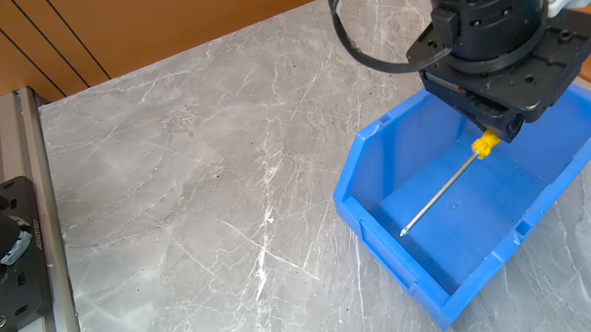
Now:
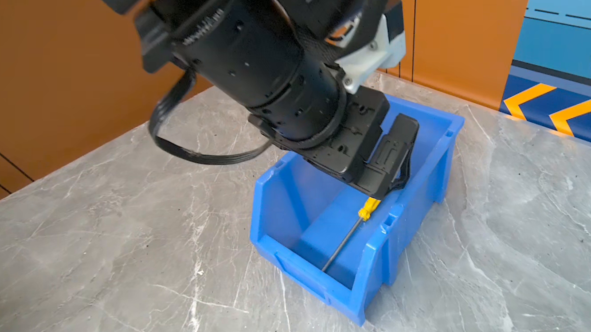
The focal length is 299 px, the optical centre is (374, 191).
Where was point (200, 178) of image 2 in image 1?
[276, 113]
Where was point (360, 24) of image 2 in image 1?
moved
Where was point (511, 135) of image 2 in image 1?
out of view
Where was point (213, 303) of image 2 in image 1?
[282, 259]
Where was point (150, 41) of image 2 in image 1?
moved
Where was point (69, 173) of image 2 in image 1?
[145, 78]
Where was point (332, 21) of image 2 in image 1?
moved
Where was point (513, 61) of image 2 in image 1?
out of view
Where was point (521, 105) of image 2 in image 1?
out of view
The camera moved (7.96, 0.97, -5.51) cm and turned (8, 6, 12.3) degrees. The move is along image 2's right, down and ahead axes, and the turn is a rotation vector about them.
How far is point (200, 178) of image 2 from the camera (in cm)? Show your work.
Same point in image 1: (276, 113)
Lens distortion: small
Without the rotation = (276, 113) rotated by (-8, -6, -12.3) degrees = (232, 180)
Disparity in x = 232 - 200 = 32 px
Pixels from centre = 232 - 374 = -142 px
Depth = (focal length · move right - pixels from centre · move ahead) / disparity = (299 · 7.96 - (-142) · (-5.51)) / 32 = (2380.04 - 782.42) / 32 = 1597.62 / 32 = 49.9 cm
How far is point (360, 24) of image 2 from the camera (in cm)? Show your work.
Same point in image 1: it moved, so can't triangulate
Estimated depth ≈ 16.0 cm
